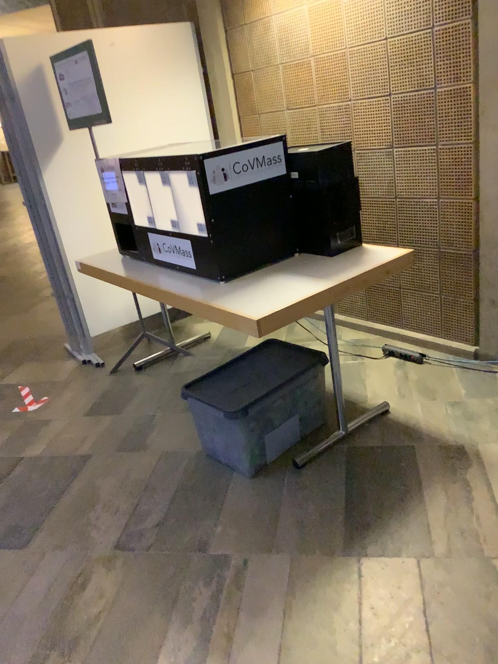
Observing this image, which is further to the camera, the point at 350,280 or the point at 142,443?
the point at 142,443

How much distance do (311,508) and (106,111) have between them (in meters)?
2.34

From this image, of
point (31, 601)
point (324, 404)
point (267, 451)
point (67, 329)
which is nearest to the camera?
point (31, 601)

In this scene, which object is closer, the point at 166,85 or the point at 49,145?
the point at 49,145

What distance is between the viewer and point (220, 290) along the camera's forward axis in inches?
85.2

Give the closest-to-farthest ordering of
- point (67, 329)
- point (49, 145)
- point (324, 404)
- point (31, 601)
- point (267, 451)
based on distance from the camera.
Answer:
1. point (31, 601)
2. point (267, 451)
3. point (324, 404)
4. point (49, 145)
5. point (67, 329)

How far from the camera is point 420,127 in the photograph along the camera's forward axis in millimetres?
2621

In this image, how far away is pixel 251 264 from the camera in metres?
2.31

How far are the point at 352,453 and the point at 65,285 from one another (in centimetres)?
217

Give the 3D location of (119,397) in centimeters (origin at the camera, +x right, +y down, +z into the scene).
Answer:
(-72, 40, 307)

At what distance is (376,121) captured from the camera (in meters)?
2.79

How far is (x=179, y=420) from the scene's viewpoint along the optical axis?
8.98 ft

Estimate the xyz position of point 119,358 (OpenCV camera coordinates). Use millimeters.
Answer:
(-829, 214, 3541)

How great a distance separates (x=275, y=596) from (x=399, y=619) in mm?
369

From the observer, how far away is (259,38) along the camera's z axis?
3186 millimetres

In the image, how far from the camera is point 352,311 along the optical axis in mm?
3441

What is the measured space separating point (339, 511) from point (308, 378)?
23.1 inches

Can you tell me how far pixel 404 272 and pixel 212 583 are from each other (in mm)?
1866

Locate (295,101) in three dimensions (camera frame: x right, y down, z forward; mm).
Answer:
(274, -1281, 3146)

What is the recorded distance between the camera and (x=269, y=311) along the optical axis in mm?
1883

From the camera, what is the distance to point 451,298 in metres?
2.82

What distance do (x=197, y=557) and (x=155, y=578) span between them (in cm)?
15
